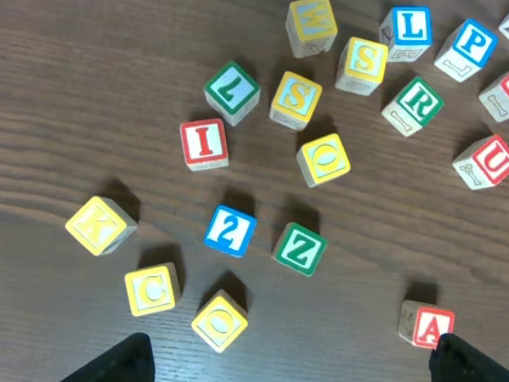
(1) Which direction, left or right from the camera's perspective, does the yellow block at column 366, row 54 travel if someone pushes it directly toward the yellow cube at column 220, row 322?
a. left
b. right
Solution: a
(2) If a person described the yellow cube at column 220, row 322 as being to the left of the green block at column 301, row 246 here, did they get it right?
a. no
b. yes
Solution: b
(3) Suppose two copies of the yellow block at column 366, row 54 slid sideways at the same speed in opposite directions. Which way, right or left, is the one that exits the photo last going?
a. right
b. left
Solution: b
